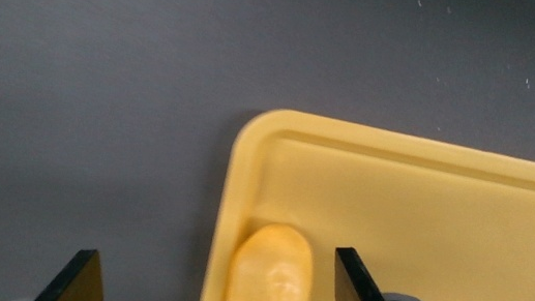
Compute the distance along the gripper's forward axis from the finger tips to the potato near x=268, y=284. Report lengths in centimetres. ~10.1cm.
Test item: indicate whether the potato near x=268, y=284 is located left or right of the gripper. Right.
Teleop question: on the wrist feed, do I drive up or down to aim at the potato near x=268, y=284? Down.
